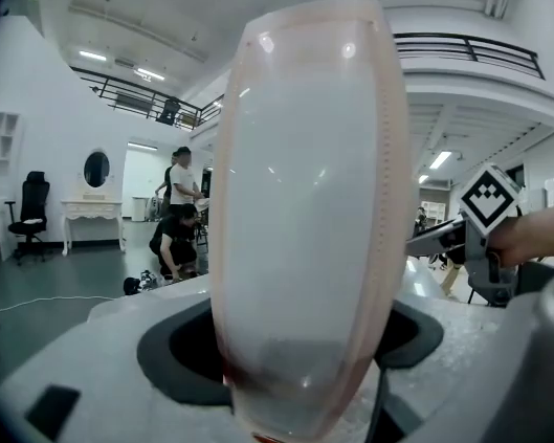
Operator: Can you tell how far the surface at (183, 119) is from the camera in feet? Return JSON.
Robot: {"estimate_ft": 13.3}
Operator: Determine whether the surface at (171, 140) is positioned farther from the camera than the surface at (442, 247). Return JSON.
Robot: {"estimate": true}
Operator: Is the surface at (153, 147) further back in the scene than the surface at (157, 241)? Return JSON.
Robot: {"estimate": true}
Operator: I want to know how far the surface at (153, 147) is from the surface at (157, 241). Give it in feet. Return JSON.
Robot: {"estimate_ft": 13.9}
Operator: So how far away from us is the surface at (204, 133) in this picture in feet? Return JSON.
Robot: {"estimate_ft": 11.8}
